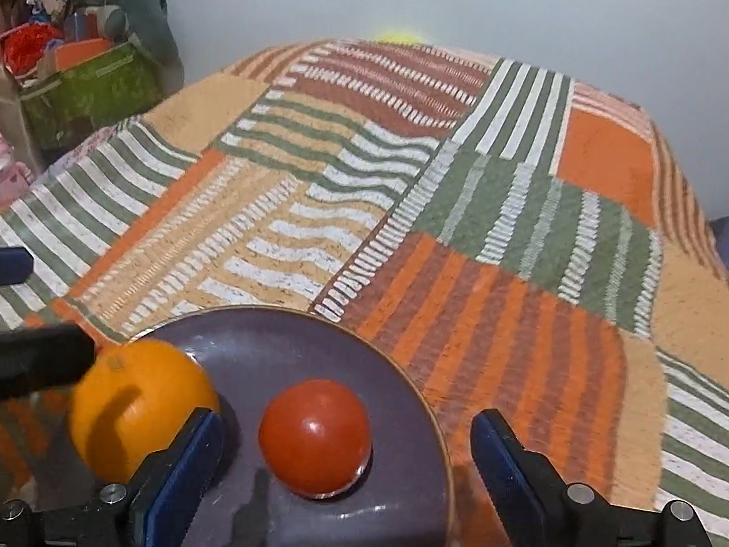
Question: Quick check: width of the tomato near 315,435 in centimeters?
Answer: ~4.6cm.

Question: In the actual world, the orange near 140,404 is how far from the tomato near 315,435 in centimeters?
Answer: ~6.8cm.

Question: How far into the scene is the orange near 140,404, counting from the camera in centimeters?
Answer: ~13.0cm.

